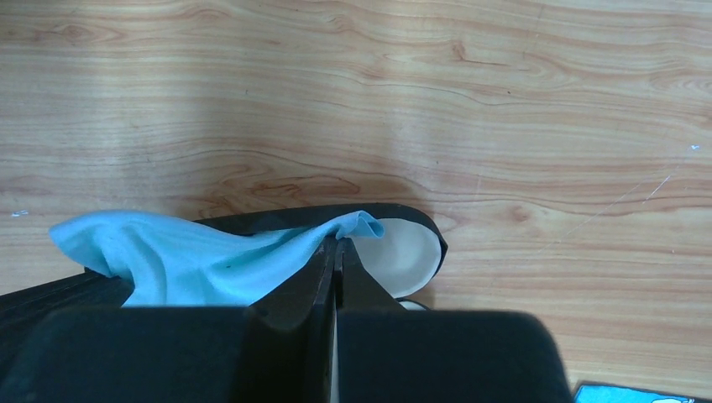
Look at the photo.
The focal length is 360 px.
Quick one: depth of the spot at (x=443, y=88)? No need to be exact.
Its depth is about 16cm.
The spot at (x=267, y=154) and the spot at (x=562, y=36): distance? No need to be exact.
It's about 14cm.
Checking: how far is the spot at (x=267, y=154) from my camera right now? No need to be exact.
That's 18cm.
